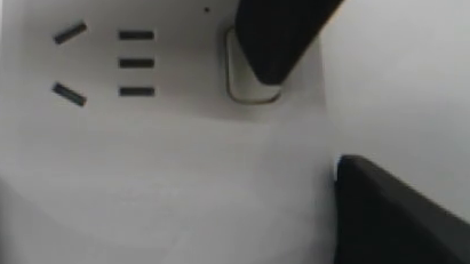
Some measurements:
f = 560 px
**Please say if the small white push switch at <241, 95> is on the left or right of the tool. Answer in a sentence.**
It's right for the small white push switch at <241, 95>.

**Wrist camera view: which way, up or down, to aim the gripper at the small white push switch at <241, 95>? Answer in a sentence.**
Camera frame says up.

